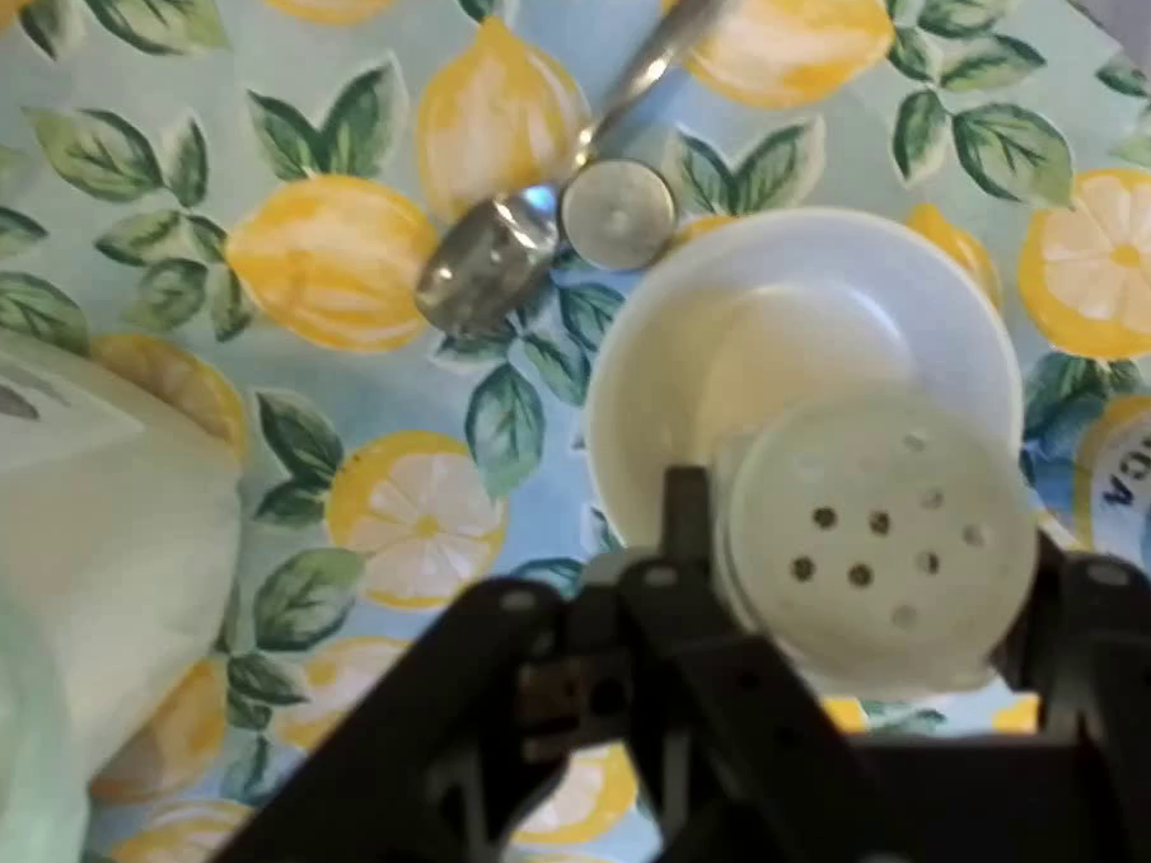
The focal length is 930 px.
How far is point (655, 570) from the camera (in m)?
0.13
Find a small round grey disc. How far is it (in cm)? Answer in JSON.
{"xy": [618, 216], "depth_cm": 35.3}
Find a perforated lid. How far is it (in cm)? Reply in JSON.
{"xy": [879, 521], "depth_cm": 11.7}
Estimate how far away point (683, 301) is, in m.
0.33
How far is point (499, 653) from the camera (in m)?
0.11
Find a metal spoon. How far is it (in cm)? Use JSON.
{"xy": [483, 273], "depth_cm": 34.8}
